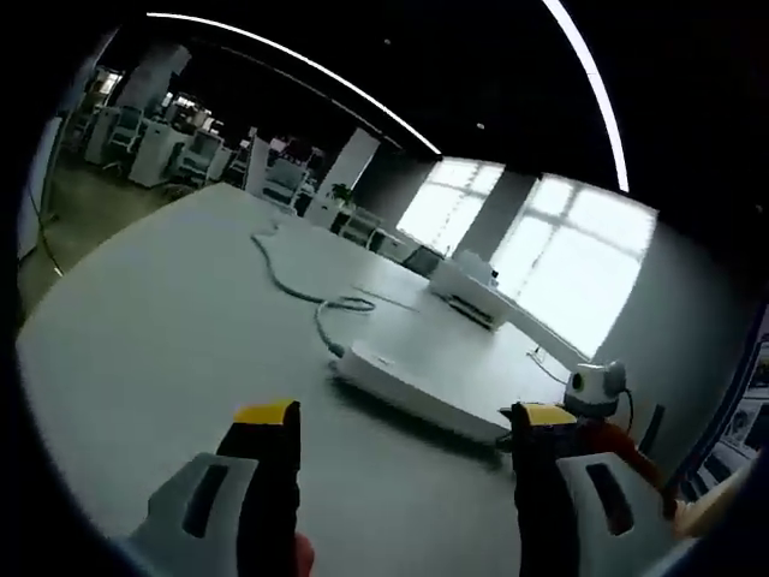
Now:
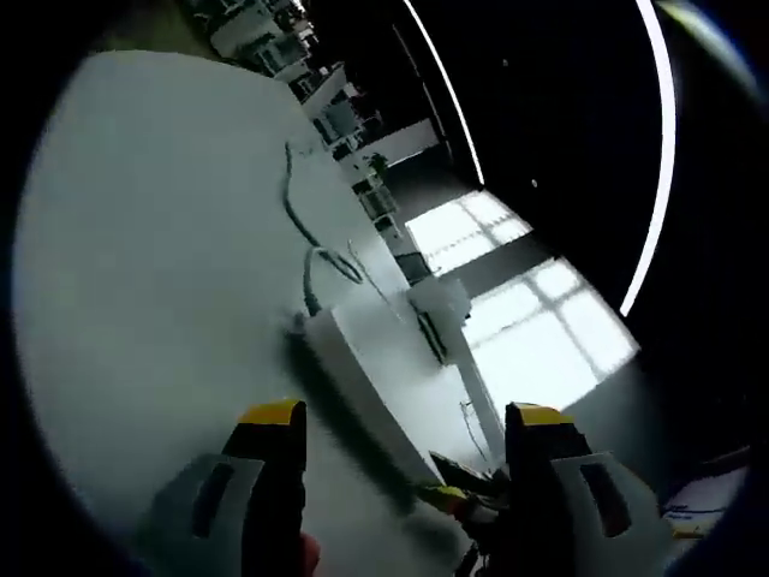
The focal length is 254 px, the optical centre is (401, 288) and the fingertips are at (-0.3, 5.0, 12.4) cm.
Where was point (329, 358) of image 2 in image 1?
[373, 385]
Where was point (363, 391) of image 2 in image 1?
[416, 397]
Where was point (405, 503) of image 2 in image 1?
[492, 460]
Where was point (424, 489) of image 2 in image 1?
[500, 442]
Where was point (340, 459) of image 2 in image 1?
[421, 452]
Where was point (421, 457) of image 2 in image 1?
[490, 422]
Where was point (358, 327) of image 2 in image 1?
[398, 346]
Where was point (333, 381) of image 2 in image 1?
[386, 400]
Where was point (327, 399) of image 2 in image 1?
[390, 414]
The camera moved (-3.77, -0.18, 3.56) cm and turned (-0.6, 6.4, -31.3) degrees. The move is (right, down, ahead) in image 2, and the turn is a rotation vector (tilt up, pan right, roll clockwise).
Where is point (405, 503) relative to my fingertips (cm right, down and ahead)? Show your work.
In image 1: (492, 460)
Lens distortion: too large to triangulate
Estimated depth ≈ 19.4 cm
Right of the camera ≈ 0.4 cm
Down from the camera ≈ 22.4 cm
From the fingertips = (right, down, depth) - fingertips = (0.4, 22.4, 19.4) - (-0.3, 5.0, 12.4) = (0.7, 17.4, 7.0) cm
Between the fingers? no
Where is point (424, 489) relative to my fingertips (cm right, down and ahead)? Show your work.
In image 1: (500, 442)
Lens distortion: too large to triangulate
Estimated depth ≈ 18.5 cm
Right of the camera ≈ 2.2 cm
Down from the camera ≈ 19.2 cm
From the fingertips = (right, down, depth) - fingertips = (2.2, 19.2, 18.5) - (-0.3, 5.0, 12.4) = (2.5, 14.2, 6.1) cm
Between the fingers? no
